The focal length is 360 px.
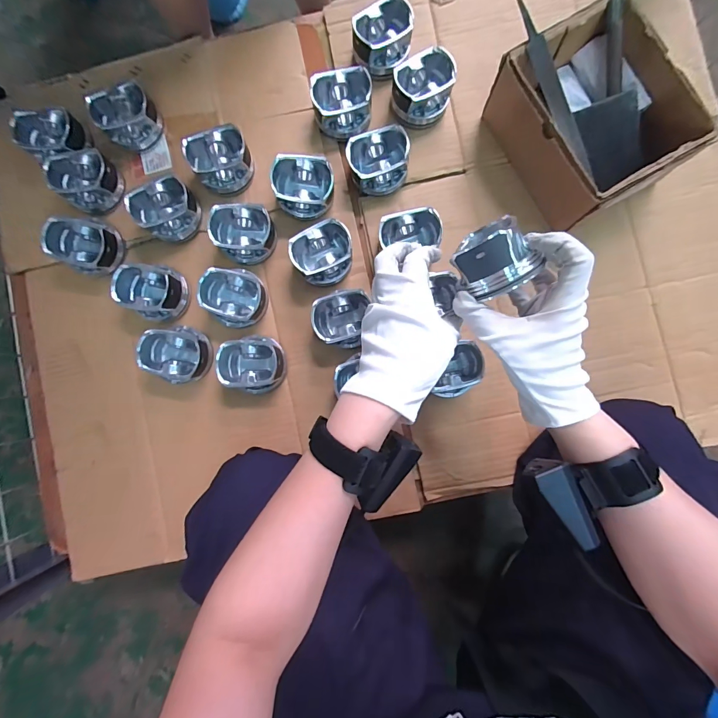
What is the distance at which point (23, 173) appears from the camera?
54.1 cm

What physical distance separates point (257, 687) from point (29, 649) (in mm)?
748

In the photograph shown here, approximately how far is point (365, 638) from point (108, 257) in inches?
20.92

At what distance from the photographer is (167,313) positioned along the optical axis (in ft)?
1.568

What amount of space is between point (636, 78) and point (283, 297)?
0.484m

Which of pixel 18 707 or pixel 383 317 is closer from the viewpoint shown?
pixel 383 317

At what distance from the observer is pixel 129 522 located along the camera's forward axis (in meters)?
0.471

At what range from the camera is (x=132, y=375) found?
502mm

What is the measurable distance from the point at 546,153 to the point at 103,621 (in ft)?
3.339

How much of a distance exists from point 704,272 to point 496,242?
1.203 ft

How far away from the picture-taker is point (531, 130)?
408 millimetres

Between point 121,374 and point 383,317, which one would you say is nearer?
point 383,317

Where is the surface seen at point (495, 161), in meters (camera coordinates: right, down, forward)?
(0.181, -0.261, 0.481)

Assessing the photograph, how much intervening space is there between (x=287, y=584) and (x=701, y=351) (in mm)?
546

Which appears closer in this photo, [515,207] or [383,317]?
[383,317]

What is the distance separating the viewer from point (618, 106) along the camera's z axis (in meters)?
0.414

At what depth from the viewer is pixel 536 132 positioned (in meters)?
0.403

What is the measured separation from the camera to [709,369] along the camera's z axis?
454 mm

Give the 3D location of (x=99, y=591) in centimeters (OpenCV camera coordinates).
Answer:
(-47.6, 42.6, 66.7)

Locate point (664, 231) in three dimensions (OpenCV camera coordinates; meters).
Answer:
(0.389, -0.163, 0.462)

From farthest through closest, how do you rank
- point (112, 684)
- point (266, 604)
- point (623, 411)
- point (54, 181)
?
point (112, 684), point (54, 181), point (623, 411), point (266, 604)

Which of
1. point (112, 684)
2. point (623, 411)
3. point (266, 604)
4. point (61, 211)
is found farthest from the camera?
point (112, 684)

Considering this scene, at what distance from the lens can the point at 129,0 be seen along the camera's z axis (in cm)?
71.7
